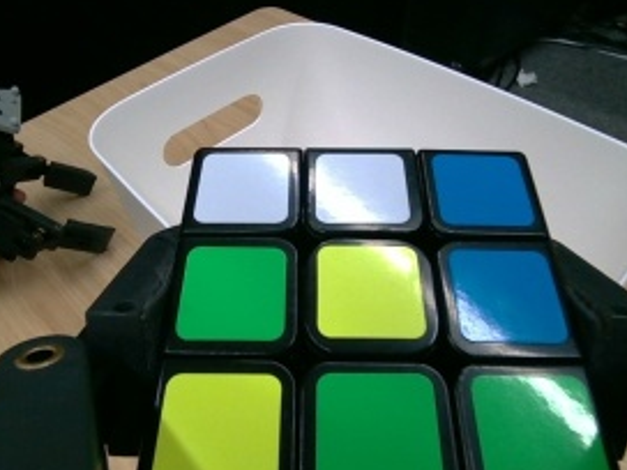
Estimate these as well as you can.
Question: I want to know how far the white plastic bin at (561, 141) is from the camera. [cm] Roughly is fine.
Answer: Roughly 26 cm

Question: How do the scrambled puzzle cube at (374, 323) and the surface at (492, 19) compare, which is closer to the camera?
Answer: The scrambled puzzle cube at (374, 323)

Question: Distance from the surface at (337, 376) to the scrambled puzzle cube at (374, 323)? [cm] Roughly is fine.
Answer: Roughly 1 cm

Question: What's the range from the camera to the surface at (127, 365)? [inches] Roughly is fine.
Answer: Roughly 3 in

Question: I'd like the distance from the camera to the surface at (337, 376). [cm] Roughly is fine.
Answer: Roughly 6 cm

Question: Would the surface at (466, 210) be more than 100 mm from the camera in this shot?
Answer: Nope

